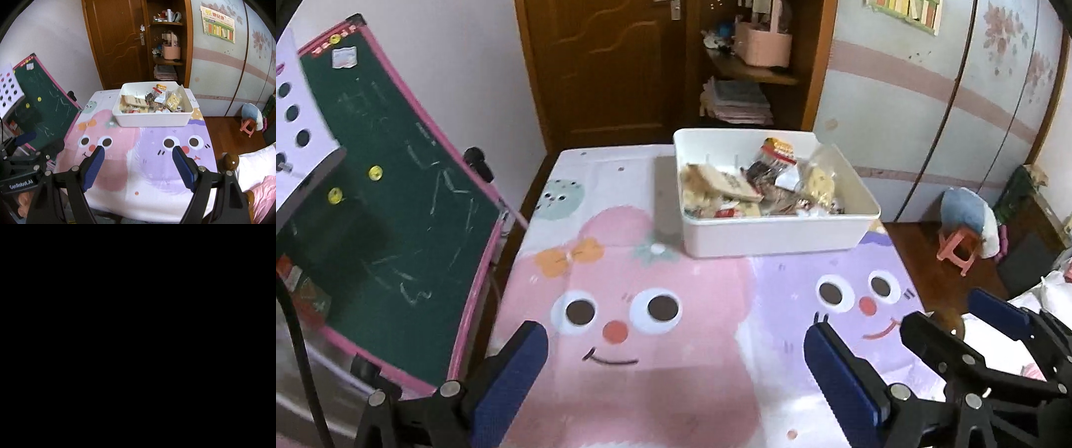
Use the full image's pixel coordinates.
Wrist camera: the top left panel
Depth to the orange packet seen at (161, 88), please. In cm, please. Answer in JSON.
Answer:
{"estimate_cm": 51.3}
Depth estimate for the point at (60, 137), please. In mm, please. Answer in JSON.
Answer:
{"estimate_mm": 584}
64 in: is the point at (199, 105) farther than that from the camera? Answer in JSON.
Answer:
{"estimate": false}
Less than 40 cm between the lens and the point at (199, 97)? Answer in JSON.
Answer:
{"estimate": false}
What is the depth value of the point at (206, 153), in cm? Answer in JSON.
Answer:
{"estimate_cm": 31.8}
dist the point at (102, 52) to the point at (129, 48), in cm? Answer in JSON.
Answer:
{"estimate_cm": 44.5}
